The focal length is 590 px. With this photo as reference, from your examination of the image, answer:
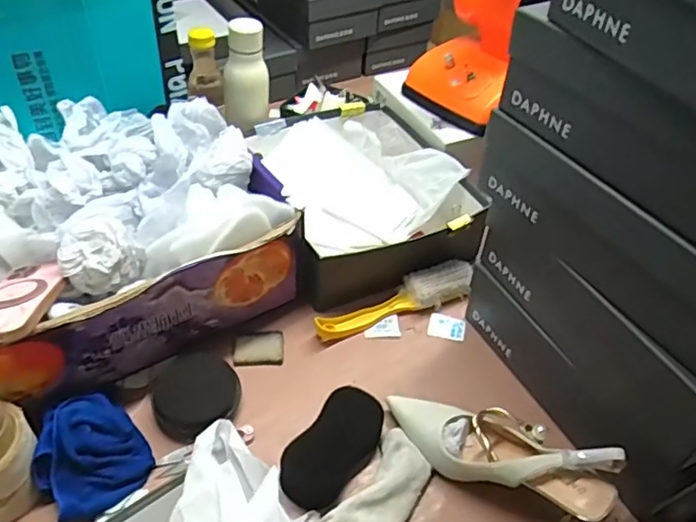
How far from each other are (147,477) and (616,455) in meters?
0.44

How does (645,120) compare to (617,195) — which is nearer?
(645,120)

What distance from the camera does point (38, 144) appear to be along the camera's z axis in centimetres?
69.4

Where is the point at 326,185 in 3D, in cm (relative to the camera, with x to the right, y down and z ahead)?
(-3.2, -11.1, 86.1)

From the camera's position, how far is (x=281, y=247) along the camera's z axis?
678 mm

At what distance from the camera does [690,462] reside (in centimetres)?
50.8

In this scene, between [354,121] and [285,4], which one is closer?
[354,121]

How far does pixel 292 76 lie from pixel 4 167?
60.2 centimetres

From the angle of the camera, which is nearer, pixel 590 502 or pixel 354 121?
pixel 590 502

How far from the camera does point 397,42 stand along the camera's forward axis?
1198 mm

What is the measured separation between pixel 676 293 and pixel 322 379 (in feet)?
1.27

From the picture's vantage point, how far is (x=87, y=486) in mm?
557

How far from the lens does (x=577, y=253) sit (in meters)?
0.54

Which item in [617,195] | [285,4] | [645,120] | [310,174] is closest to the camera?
[645,120]

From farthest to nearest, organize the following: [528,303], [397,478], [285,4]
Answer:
[285,4] → [528,303] → [397,478]

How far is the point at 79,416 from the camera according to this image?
1.854 ft

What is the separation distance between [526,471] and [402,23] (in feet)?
2.96

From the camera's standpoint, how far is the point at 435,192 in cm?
82.1

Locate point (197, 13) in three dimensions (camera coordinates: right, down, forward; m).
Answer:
(-0.303, -0.496, 1.176)

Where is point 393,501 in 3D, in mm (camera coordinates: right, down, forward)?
(44, 231, 568)

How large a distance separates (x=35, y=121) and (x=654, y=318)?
70.0 cm

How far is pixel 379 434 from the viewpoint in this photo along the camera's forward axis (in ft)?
2.06

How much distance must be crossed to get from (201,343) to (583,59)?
1.619 ft
